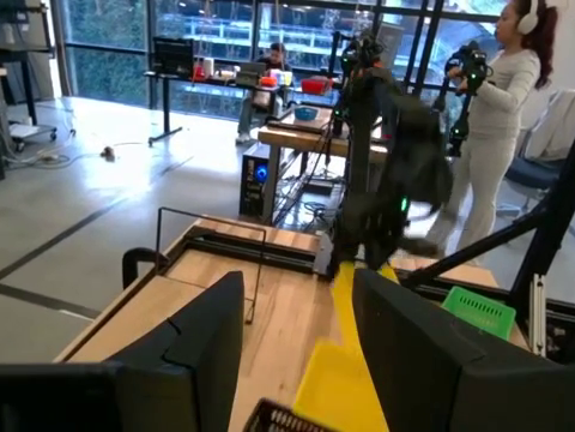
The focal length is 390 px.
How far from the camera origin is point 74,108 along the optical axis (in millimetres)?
5052

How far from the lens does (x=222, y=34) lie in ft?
14.95

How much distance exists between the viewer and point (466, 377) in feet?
0.19

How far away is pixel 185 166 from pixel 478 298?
3.55 m

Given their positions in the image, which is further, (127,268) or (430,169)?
(127,268)

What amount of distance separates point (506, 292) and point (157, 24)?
16.202 feet

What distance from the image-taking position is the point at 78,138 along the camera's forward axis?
14.332 ft

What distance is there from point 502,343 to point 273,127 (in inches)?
88.23

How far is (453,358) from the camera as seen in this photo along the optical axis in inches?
2.45

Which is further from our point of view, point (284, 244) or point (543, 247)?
point (284, 244)

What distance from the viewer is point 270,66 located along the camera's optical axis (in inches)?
178.57

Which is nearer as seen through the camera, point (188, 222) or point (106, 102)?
point (188, 222)

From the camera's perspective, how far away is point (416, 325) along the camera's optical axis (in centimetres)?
7.3

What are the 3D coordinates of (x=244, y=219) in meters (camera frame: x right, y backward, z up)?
(-0.347, -3.099, -0.024)

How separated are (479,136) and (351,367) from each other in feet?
6.27

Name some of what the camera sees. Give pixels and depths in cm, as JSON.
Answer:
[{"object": "person", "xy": [497, 108], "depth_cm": 205.5}]

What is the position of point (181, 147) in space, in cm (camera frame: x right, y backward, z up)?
(-126.8, -455.2, 82.0)

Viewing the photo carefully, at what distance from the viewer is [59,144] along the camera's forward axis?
4.10m
